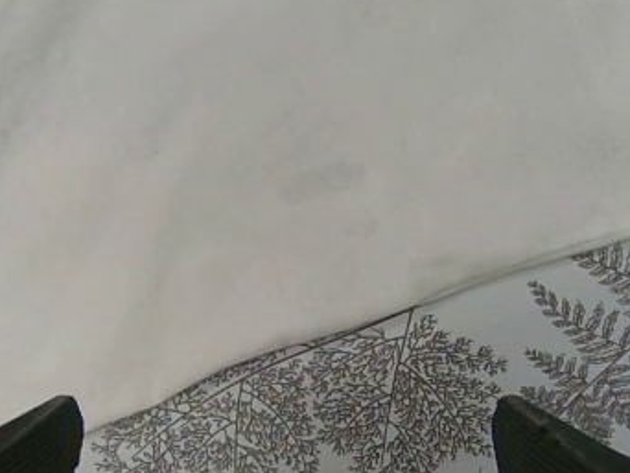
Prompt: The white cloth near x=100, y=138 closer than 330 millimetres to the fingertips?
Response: yes

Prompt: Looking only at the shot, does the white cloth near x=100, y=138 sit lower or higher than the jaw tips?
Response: higher

